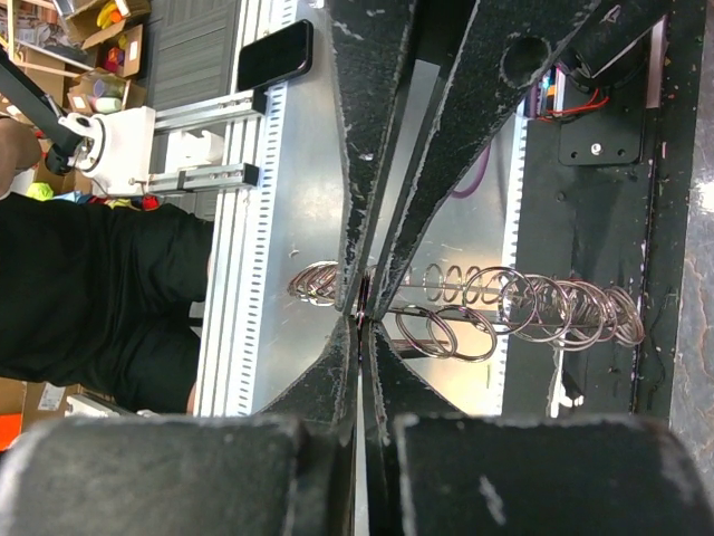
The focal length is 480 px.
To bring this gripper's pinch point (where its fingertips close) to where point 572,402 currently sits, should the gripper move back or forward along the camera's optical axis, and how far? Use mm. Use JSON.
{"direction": "forward", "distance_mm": 288}

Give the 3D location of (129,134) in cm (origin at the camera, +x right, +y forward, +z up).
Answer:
(-38.6, 82.4, 22.7)

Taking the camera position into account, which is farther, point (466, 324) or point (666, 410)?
point (466, 324)

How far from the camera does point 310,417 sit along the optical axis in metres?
0.076

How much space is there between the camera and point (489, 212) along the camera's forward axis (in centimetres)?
50.2

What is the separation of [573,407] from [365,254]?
0.397 m

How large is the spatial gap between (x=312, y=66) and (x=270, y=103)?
8.6 cm

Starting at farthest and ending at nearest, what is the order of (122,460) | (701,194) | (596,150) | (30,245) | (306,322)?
(30,245)
(306,322)
(596,150)
(701,194)
(122,460)

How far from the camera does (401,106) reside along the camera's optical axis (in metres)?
0.094

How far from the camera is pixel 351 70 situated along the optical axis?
90mm

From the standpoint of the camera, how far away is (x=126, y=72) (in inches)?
95.99

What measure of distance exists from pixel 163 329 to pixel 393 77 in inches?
37.73

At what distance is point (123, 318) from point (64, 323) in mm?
100

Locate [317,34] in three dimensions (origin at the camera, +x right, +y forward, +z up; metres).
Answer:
(-0.055, 0.669, 0.326)

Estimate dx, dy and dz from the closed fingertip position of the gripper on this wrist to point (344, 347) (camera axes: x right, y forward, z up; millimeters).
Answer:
(-4, -34, -1)

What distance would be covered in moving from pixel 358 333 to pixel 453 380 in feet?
1.340

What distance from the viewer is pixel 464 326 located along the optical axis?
509 millimetres

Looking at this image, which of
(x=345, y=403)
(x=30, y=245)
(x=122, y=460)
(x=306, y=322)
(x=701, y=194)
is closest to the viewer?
(x=122, y=460)

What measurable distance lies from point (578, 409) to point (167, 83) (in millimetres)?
2430

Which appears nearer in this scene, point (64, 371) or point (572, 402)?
point (572, 402)

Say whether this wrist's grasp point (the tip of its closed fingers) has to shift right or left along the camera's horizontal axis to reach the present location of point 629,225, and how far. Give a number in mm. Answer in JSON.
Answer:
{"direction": "right", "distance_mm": 244}

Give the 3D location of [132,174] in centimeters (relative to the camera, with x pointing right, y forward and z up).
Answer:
(-38.2, 82.4, 15.9)

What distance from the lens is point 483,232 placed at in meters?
0.503

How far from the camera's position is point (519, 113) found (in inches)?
19.35

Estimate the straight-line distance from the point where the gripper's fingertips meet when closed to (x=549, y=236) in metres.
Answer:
0.367

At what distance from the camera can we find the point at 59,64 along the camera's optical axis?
102.35 inches

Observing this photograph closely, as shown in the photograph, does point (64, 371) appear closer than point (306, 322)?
No
